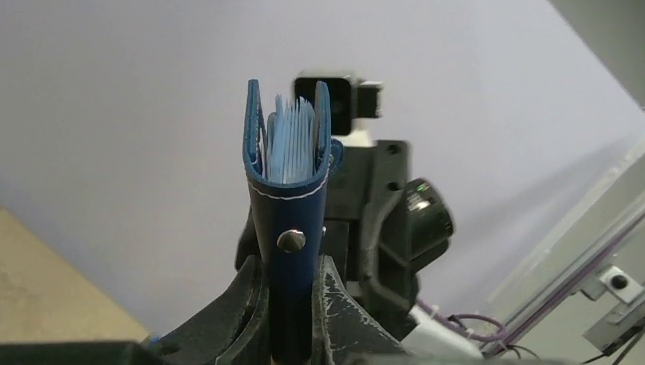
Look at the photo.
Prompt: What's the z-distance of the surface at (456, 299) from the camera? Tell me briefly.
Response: The scene depth at the surface at (456, 299) is 84.4 cm.

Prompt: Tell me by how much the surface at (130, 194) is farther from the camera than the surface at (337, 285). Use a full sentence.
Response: The difference in camera distance, the surface at (130, 194) minus the surface at (337, 285), is 65.0 cm.

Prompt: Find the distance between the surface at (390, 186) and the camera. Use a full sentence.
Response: The image puts the surface at (390, 186) at a depth of 24.5 cm.

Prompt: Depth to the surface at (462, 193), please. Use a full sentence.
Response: The surface at (462, 193) has a depth from the camera of 81.1 cm.

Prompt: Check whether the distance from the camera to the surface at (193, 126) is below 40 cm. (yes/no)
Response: No.

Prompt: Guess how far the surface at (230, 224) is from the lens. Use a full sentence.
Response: Along the camera's viewing axis, the surface at (230, 224) is 78.4 cm out.

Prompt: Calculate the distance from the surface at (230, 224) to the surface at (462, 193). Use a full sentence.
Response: The distance of the surface at (230, 224) from the surface at (462, 193) is about 43.6 cm.

